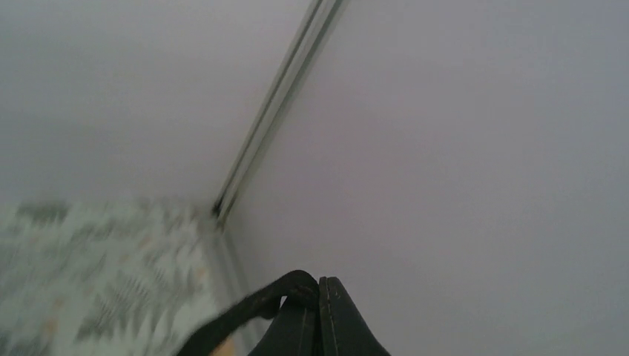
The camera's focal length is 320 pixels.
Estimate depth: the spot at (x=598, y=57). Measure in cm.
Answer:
20.5 centimetres
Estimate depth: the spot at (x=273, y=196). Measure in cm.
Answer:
49.3 centimetres
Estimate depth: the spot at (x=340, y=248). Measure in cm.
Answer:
38.5 centimetres
